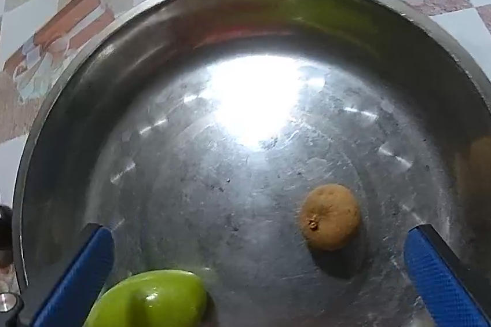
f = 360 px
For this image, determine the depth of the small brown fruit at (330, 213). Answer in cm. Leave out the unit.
13.1

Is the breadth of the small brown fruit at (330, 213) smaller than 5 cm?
yep

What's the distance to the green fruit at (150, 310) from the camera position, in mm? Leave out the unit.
127

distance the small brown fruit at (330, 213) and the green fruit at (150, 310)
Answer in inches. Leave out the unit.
3.3

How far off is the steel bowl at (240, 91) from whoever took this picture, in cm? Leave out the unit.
17.9

